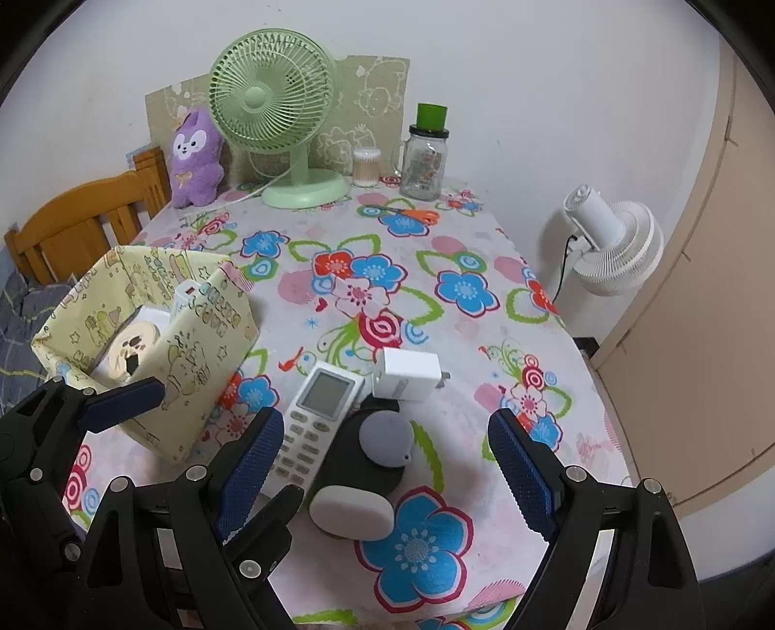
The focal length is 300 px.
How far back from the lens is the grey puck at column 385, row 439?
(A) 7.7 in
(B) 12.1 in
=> A
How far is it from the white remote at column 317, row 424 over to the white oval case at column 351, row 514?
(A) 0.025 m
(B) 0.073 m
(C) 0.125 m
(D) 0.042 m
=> B
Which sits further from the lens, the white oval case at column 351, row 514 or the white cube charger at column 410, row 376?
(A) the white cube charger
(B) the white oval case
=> A
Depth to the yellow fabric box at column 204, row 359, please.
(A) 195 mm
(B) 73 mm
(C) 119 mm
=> A
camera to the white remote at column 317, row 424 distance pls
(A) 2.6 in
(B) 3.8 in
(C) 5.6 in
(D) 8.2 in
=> D
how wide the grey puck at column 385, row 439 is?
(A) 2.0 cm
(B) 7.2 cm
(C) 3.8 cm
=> C
